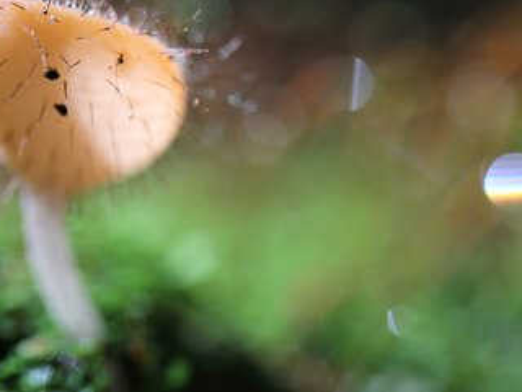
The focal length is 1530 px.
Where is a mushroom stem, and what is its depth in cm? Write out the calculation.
Position in the image: (57, 268)
Endpoints: (26, 185), (88, 342)
Size in pixels = √((88 − 26)² + (342 − 185)²) = 169 px
Real size ≈ 1.4 cm
Depth = focal length × real size ÷ size in pixels = 1530 × 1.4 ÷ 169 = 12.7 cm
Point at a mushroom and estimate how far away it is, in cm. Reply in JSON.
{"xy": [57, 108], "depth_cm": 11.8}
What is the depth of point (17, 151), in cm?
12.1
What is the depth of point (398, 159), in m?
0.193
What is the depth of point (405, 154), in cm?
19.0
